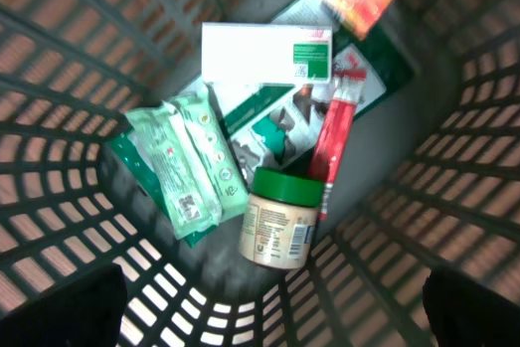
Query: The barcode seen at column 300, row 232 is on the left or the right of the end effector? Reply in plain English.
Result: From the hand's current position, the barcode seen at column 300, row 232 is to the right.
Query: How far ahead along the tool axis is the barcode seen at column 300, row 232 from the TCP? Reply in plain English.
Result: For the fingertips to be even with the barcode seen at column 300, row 232, the arm must advance 6.3 inches.
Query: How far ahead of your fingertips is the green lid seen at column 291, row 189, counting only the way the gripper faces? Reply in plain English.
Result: Looking down the gripper's axis, the fingertips are behind the green lid seen at column 291, row 189 by 6.7 inches.
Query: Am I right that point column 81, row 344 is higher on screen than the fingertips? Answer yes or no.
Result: No.
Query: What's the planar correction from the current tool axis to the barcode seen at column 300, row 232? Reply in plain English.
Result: To center the barcode seen at column 300, row 232 on the tool axis, the gripper moves 1.0 inches to the right and 4.0 inches down.
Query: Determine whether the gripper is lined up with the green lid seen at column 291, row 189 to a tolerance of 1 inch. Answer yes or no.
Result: No.
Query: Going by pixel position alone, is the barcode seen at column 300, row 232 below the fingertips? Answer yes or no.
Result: No.
